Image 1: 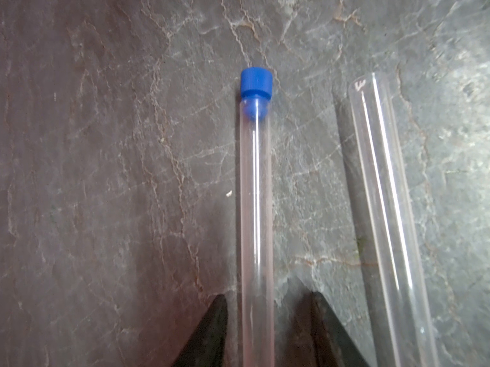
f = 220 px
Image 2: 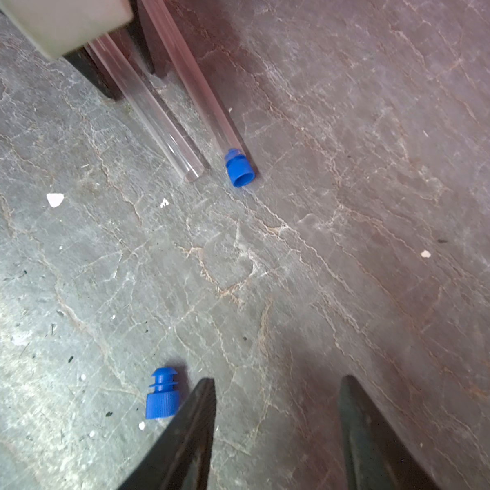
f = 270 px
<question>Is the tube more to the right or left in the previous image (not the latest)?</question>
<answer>right</answer>
